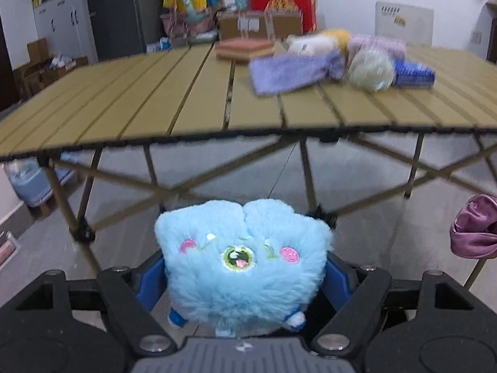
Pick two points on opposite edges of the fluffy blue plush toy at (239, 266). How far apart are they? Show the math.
Physical size ~ 6.7 cm
Opposite edges: (167, 274), (326, 257)
Size in the image = sqrt((326 - 167)**2 + (274 - 257)**2) = 160 px
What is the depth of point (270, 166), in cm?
114.1
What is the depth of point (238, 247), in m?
0.123
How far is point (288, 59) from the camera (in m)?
0.409
